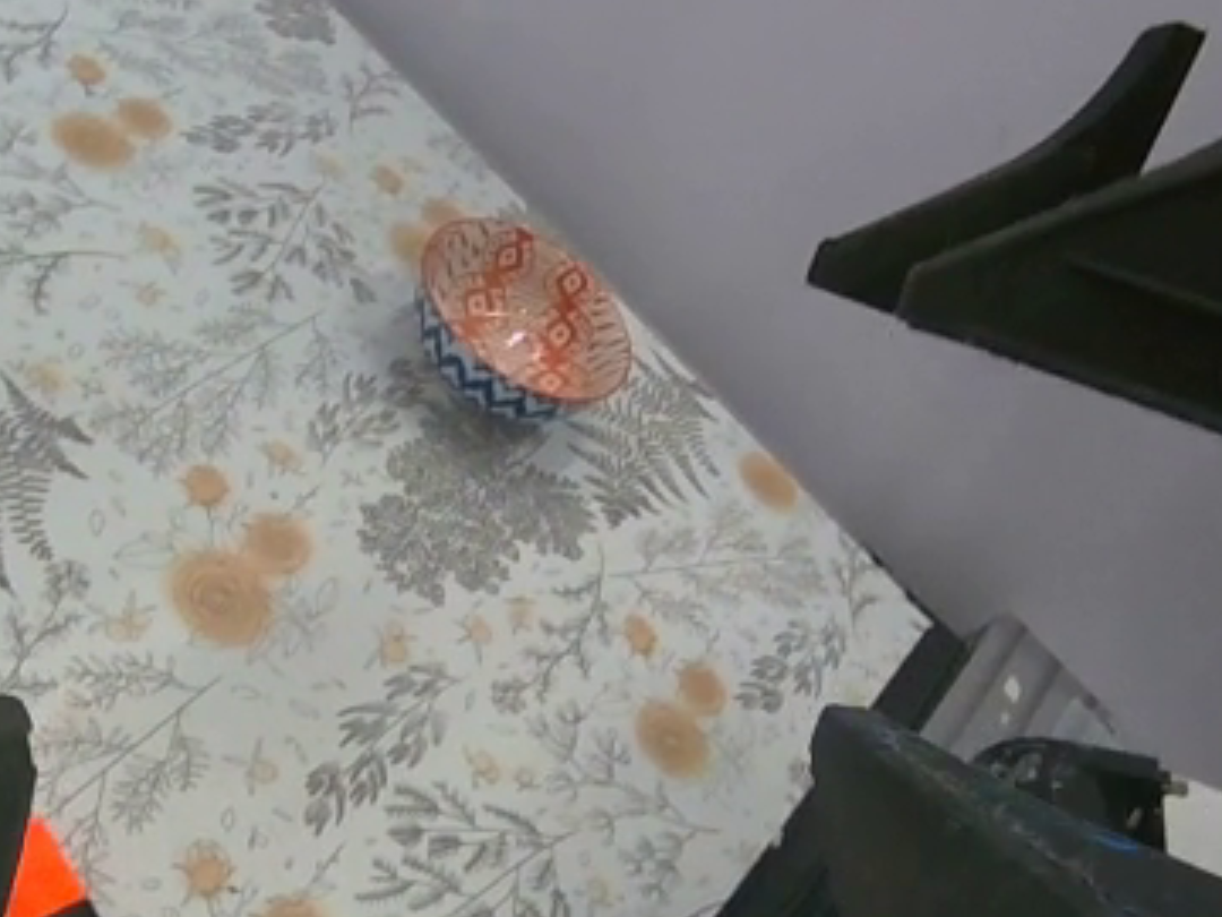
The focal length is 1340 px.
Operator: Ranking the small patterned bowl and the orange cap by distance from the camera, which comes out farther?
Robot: small patterned bowl
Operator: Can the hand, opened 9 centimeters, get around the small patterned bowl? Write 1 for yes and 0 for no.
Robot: 0
